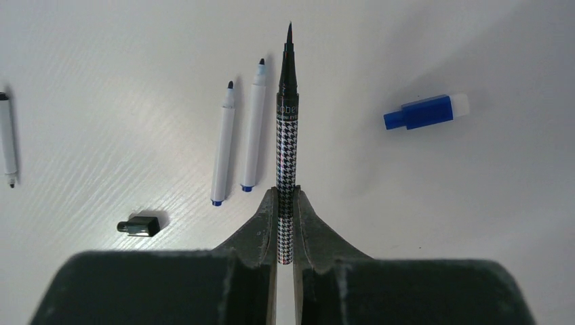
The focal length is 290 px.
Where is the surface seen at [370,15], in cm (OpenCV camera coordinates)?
(4.3, -7.9, 15.6)

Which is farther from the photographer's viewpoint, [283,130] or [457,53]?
[457,53]

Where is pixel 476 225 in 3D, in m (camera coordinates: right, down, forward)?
(0.112, 0.038, 0.174)

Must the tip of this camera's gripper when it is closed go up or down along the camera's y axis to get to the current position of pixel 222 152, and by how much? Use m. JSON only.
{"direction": "up", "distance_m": 0.024}

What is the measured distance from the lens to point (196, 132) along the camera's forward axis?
20.3 cm

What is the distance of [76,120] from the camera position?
0.226 meters

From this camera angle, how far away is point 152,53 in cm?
19.4

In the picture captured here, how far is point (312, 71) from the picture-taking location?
0.172 metres

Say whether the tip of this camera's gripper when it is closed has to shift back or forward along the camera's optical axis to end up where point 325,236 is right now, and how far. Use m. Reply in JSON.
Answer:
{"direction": "back", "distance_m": 0.061}

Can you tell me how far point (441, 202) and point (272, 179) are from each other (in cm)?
10.6

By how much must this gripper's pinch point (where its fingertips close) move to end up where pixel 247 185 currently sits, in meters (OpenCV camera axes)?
(-0.028, -0.001, 0.054)

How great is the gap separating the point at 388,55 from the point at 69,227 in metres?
0.301

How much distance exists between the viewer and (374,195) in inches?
7.25

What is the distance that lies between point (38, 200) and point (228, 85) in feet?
0.732

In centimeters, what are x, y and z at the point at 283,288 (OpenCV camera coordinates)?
(-0.3, 5.2, 12.0)

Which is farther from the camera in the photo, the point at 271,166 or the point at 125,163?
the point at 125,163

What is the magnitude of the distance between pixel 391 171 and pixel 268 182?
0.264 ft

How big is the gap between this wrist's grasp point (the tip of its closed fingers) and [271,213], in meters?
0.042

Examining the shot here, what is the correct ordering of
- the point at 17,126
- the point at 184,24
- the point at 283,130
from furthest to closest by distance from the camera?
1. the point at 17,126
2. the point at 184,24
3. the point at 283,130

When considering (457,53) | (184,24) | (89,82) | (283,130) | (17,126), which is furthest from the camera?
(17,126)

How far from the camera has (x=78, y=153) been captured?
23.6cm

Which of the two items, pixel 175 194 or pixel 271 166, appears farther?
pixel 175 194

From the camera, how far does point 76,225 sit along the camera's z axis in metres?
0.262

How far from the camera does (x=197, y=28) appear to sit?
0.181 metres

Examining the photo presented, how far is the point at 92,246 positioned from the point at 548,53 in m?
0.356

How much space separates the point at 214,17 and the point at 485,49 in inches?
5.97

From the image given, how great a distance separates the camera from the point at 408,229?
0.608 feet
